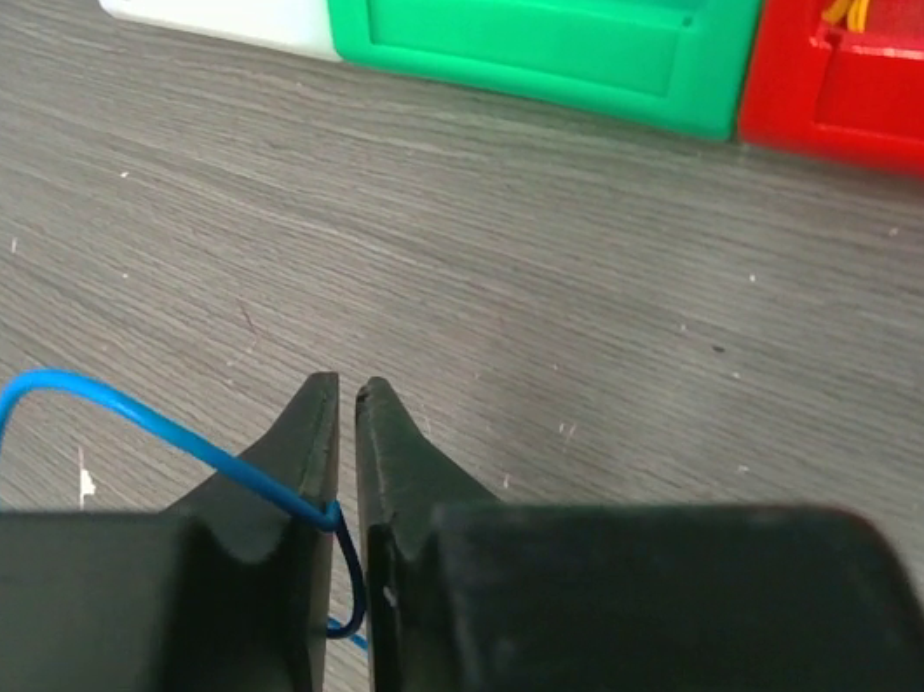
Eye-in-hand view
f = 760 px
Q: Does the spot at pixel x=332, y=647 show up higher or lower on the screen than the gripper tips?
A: lower
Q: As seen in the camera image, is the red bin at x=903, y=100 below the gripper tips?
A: no
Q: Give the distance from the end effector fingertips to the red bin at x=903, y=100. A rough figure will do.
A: 13 centimetres
